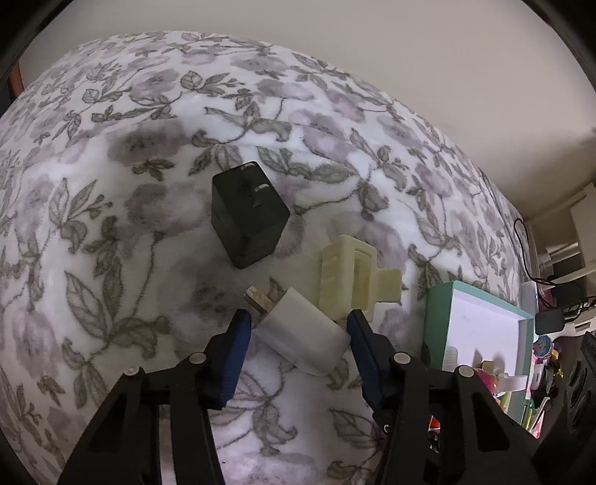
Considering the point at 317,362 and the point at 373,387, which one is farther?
the point at 317,362

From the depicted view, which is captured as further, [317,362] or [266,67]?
[266,67]

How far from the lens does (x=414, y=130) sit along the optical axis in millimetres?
268

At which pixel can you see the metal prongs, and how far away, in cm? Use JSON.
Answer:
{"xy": [257, 298], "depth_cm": 12.1}

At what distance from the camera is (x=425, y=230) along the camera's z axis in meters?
0.203

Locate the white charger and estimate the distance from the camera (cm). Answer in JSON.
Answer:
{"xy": [303, 338], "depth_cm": 10.5}

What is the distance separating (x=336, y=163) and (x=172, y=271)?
156mm

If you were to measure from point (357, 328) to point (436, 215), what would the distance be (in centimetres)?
18.8

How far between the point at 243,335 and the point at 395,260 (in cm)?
13.9

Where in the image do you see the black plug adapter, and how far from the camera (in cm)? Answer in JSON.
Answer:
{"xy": [248, 212], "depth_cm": 10.2}

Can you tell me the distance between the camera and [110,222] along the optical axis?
12.2cm

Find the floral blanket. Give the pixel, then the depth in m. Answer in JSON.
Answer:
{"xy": [111, 186], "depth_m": 0.128}

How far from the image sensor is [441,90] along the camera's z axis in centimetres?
24.9

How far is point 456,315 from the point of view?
0.612 feet

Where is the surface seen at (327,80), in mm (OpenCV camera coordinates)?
(41, -240, 244)

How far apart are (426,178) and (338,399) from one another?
252 mm

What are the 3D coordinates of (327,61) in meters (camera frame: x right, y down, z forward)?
(0.048, -0.312, 0.265)

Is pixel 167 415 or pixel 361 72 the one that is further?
pixel 361 72

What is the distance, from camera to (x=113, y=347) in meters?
0.101

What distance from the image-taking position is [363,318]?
0.356ft

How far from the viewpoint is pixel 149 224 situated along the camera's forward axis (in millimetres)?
132
